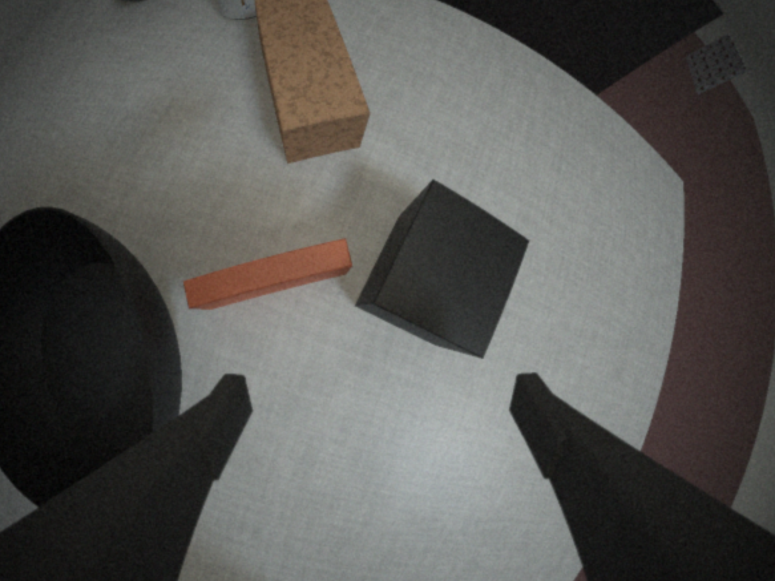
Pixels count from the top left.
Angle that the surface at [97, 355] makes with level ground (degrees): 0
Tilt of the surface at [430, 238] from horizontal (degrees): 0
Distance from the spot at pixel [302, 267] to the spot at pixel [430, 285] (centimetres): 6
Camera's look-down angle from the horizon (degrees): 77
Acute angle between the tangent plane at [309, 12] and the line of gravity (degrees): 90
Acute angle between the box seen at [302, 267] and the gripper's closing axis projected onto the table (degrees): 14
